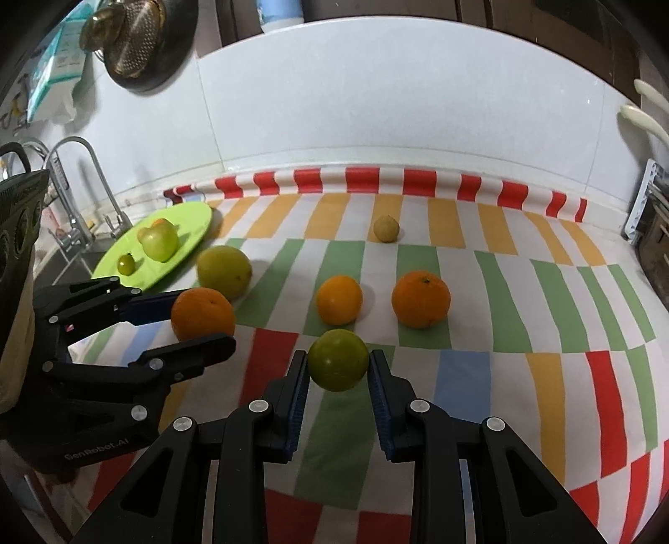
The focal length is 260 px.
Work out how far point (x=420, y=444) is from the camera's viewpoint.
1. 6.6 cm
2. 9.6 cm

1

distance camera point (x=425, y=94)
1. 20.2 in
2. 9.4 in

2

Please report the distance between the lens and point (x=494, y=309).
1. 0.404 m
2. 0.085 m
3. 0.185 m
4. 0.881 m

3

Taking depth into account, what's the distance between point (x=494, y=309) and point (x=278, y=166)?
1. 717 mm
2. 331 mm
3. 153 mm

2

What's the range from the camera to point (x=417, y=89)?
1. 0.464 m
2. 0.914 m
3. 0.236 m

3

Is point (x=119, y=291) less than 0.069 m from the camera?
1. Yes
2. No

2

